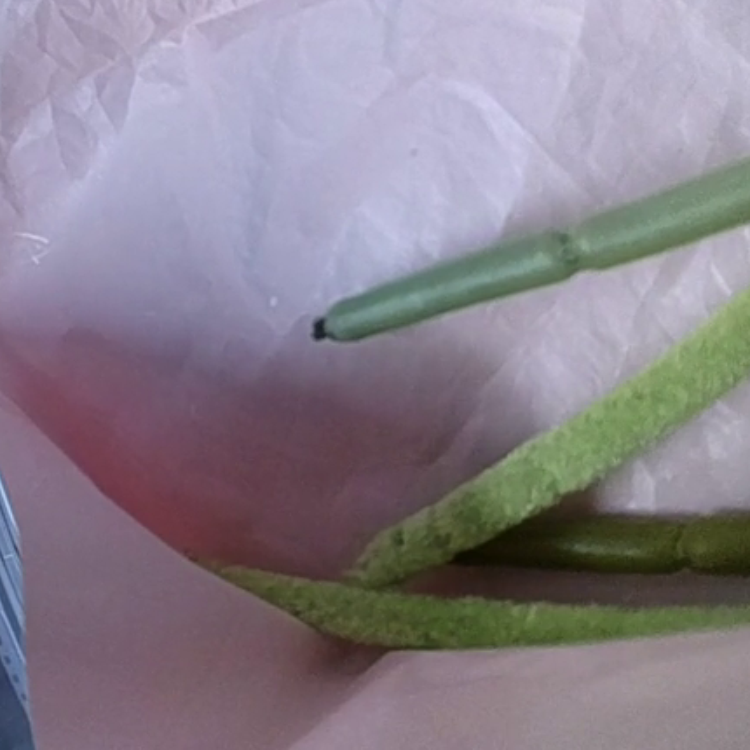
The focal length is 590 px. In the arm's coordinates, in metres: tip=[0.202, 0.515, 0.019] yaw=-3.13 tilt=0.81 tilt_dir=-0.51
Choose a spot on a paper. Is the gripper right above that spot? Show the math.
Paper: pixel (173, 112)
Going straight down, the gripper lands at: (337, 628)
Error right in the image: about -0.039 m
Error up in the image: about 0.098 m
Image right, in the arm's axes = (cos(yaw), sin(yaw)) = (cos(-3.13), sin(-3.13)) = (-1.000, -0.012)
Image up, in the arm's axes = (-sin(yaw), cos(yaw)) = (0.012, -1.000)
Move = error right * image right + error up * image up = -0.039 * (-1.000, -0.012) + 0.098 * (0.012, -1.000) = (0.040, -0.098) m
Target = tip + move = (0.202, 0.515) + (0.040, -0.098) = (0.242, 0.417) m
Length of the move = sqrt(0.040^2 + (-0.098)^2) = 0.106 m
Lined up (within 0.02 m)? 0.106 >= 0.02, so no
